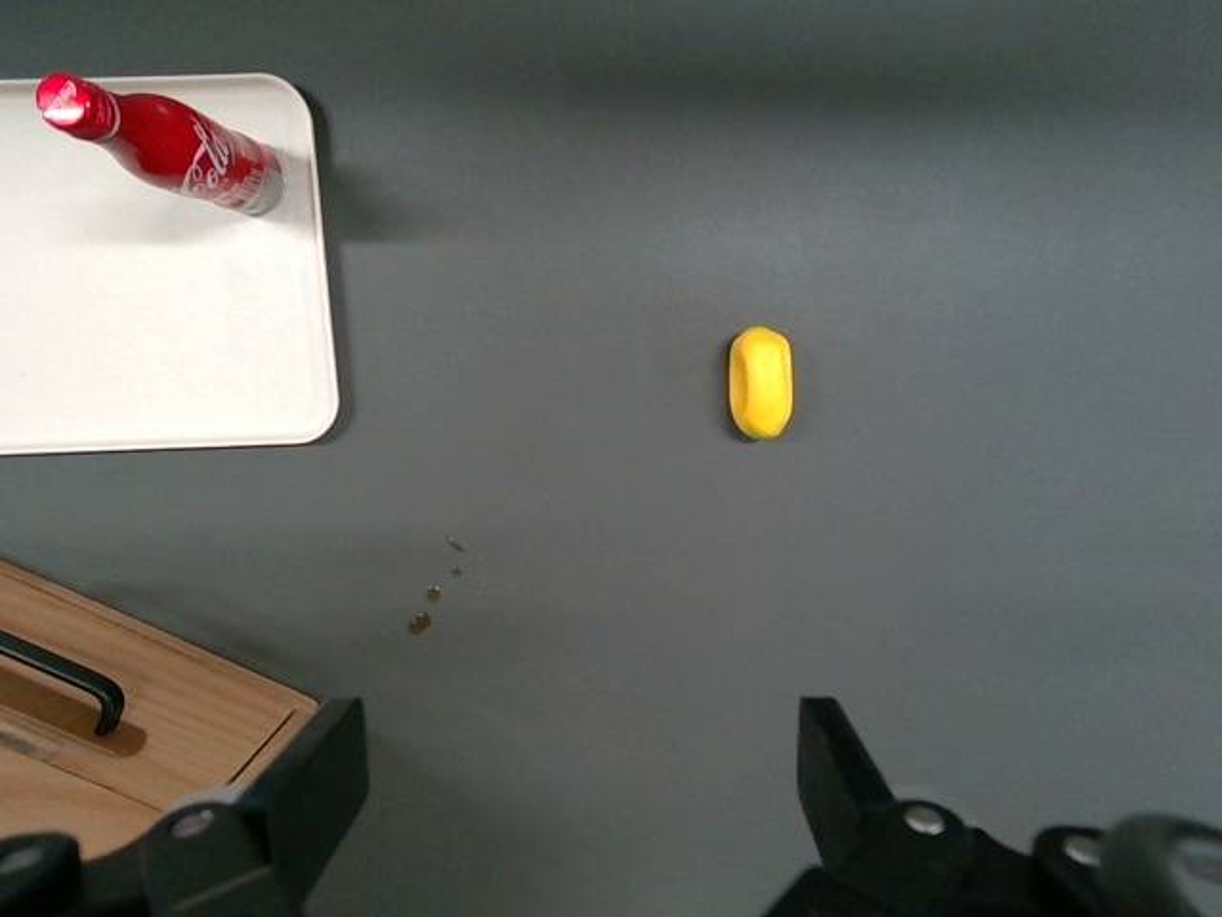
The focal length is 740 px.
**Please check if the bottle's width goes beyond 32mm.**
Yes

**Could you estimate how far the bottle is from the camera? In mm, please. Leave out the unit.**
406

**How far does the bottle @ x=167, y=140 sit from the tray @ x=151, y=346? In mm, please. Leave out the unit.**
203

